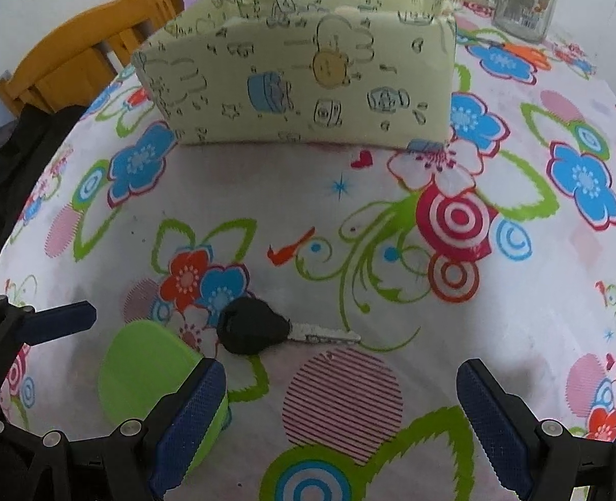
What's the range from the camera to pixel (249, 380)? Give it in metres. about 0.148 metres
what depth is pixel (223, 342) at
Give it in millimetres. about 156 millimetres
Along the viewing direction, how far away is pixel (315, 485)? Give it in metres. about 0.119 metres
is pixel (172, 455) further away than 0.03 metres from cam yes
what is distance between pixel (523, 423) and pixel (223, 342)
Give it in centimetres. about 14.1 centimetres
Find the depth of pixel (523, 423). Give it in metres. about 0.060 metres
